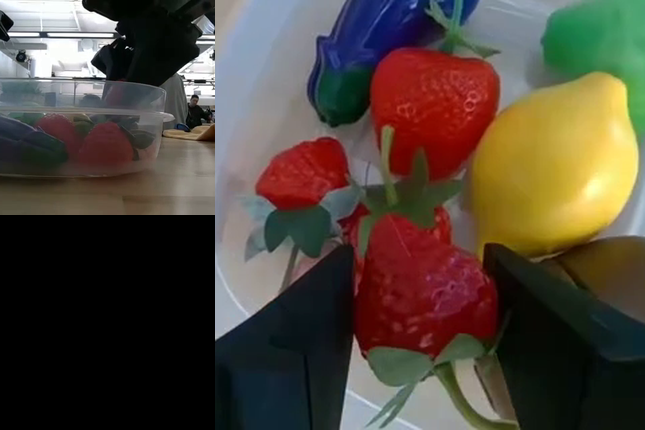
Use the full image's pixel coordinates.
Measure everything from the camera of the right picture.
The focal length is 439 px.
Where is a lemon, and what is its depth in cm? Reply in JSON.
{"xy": [556, 163], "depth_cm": 10.9}
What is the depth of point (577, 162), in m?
0.108
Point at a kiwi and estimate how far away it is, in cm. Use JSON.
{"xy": [644, 301], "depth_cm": 9.7}
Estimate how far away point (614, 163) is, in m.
0.109
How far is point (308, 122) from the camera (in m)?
0.164
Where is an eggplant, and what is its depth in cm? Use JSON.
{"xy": [395, 19], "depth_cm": 13.3}
